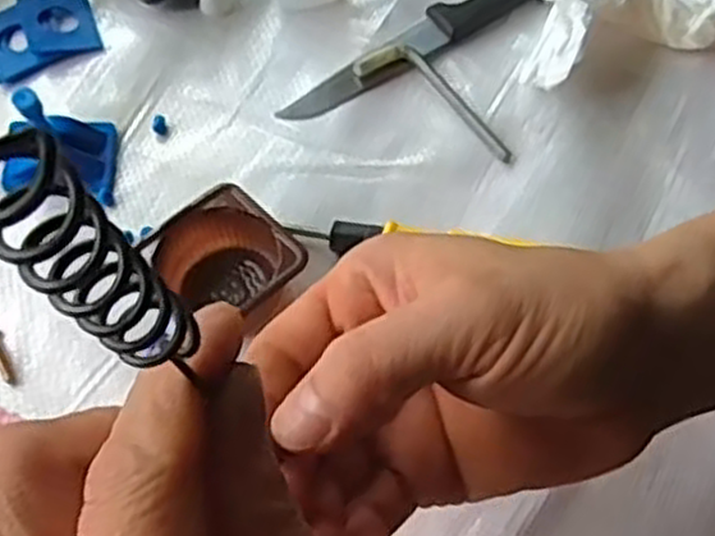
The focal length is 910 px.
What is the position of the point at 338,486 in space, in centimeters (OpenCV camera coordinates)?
(-0.5, 6.1, 24.9)

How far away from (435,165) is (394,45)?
6.7 cm

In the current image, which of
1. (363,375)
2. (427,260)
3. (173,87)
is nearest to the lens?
(363,375)

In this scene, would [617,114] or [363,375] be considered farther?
[617,114]

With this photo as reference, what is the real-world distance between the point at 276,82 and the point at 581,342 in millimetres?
241

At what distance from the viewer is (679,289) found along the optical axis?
0.247m

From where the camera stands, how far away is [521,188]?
1.269 ft

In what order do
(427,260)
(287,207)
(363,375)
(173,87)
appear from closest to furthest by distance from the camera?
(363,375) → (427,260) → (287,207) → (173,87)

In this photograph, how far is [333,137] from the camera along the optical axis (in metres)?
0.403

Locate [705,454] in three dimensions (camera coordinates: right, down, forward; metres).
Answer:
(0.125, 0.067, 0.316)

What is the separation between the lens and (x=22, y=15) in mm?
434

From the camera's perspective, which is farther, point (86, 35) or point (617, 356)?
point (86, 35)

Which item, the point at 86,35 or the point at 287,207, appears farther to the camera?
the point at 86,35

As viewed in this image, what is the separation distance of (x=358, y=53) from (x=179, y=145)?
95mm

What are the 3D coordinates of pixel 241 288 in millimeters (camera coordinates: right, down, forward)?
(-46, 8, 360)

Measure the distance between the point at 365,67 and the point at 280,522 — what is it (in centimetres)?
27.7

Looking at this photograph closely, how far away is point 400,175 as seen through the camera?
0.391m

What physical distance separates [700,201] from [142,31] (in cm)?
26.6

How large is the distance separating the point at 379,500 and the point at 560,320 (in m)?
0.079

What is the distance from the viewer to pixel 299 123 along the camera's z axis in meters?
0.406

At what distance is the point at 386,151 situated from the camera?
0.398m

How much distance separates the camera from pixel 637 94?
1.367ft

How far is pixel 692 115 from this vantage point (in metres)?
0.407
